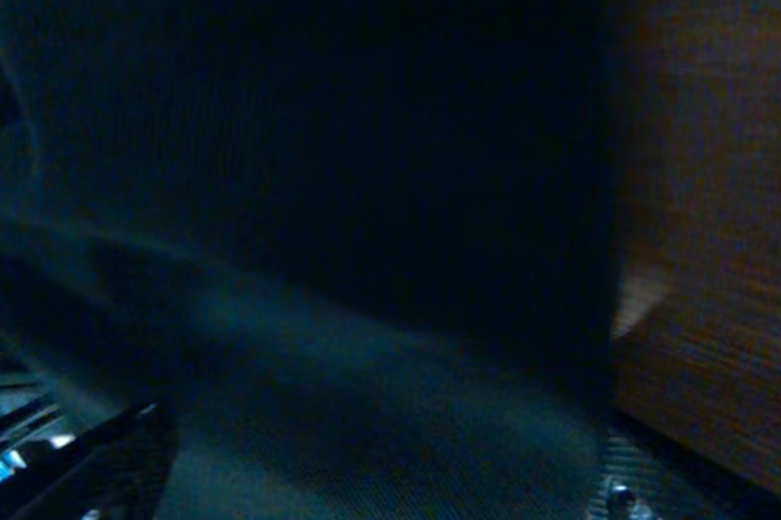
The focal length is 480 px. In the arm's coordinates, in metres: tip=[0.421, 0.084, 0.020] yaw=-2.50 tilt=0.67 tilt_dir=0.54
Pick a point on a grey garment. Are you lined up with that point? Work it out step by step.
Grey garment: at (273, 194)
Spot straight below the gripper: (421, 382)
Offset right in the image ≈ -0.040 m
Offset up in the image ≈ 0.039 m
Image right, in the arm's axes = (cos(yaw), sin(yaw)) = (cos(-2.50), sin(-2.50)) = (-0.801, -0.598)
Image up, in the arm's axes = (-sin(yaw), cos(yaw)) = (0.598, -0.801)
Move = offset right × image right + offset up × image up = -0.040 × (-0.801, -0.598) + 0.039 × (0.598, -0.801) = (0.055, -0.007) m
New position = tip + move = (0.421, 0.084) + (0.055, -0.007) = (0.476, 0.077) m
Distance to move = √(0.055² + (-0.007)²) = 0.055 m
Lined up (within 0.02 m)? 0.055 ≥ 0.02, so no
